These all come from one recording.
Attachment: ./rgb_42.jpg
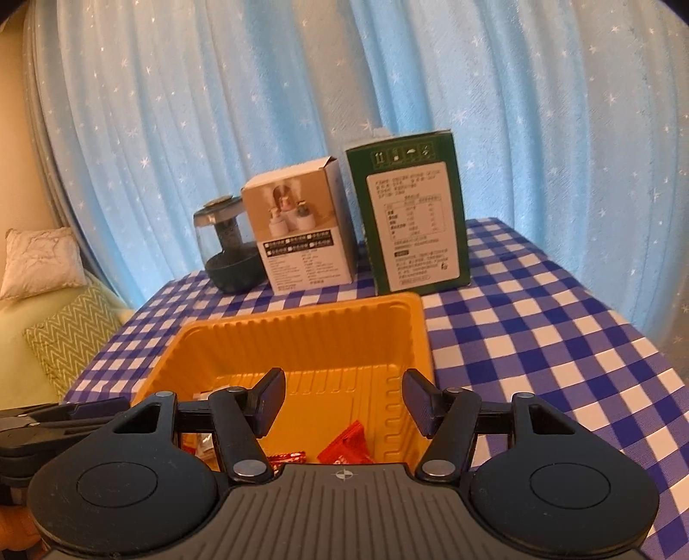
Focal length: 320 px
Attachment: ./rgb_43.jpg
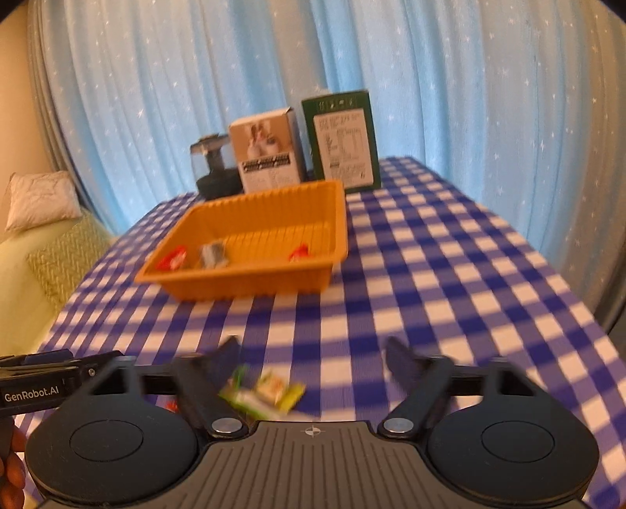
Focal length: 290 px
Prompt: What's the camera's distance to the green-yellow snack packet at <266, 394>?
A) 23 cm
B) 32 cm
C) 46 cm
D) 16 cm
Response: A)

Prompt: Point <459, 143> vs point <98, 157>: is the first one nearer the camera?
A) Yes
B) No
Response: A)

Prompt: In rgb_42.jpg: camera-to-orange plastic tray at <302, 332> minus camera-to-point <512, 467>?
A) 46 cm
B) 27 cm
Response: B)

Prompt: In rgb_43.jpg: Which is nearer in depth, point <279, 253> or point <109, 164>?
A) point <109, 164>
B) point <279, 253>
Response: B)

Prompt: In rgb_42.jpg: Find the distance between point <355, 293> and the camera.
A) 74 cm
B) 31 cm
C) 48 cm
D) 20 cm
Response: C)

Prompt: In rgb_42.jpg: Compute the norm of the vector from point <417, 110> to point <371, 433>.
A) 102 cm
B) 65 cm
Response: B)

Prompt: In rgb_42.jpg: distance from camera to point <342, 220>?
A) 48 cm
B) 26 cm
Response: A)

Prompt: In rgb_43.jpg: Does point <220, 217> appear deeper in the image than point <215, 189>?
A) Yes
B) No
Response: B)

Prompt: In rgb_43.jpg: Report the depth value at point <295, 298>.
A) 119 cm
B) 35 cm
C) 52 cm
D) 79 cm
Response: B)

